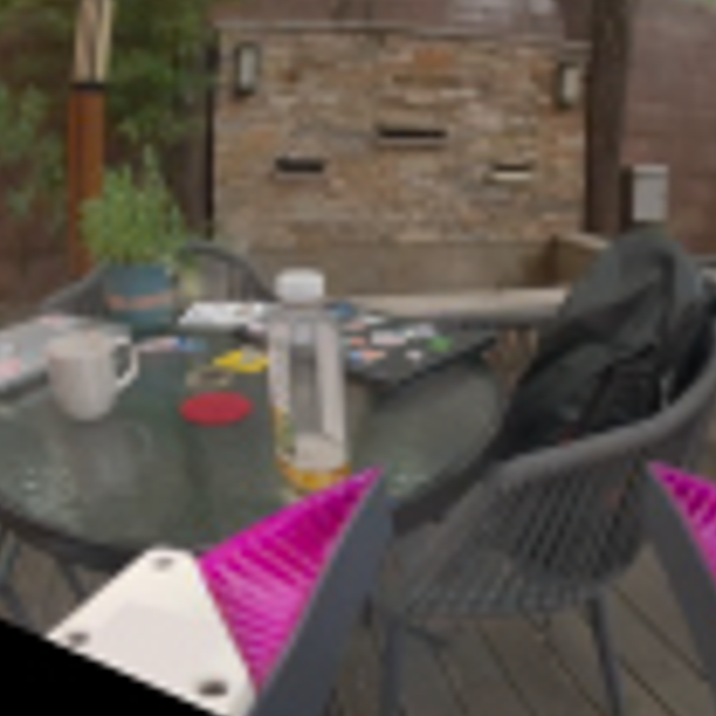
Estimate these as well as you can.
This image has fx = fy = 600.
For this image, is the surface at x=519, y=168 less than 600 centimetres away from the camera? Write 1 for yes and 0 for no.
1
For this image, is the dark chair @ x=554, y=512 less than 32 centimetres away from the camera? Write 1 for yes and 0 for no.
0
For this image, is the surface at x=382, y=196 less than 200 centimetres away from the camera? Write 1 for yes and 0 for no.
0
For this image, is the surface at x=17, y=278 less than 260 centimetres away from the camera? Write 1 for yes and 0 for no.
0
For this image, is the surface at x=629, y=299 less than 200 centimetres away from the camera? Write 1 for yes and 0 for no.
1
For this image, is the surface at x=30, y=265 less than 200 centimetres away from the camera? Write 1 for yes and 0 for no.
0
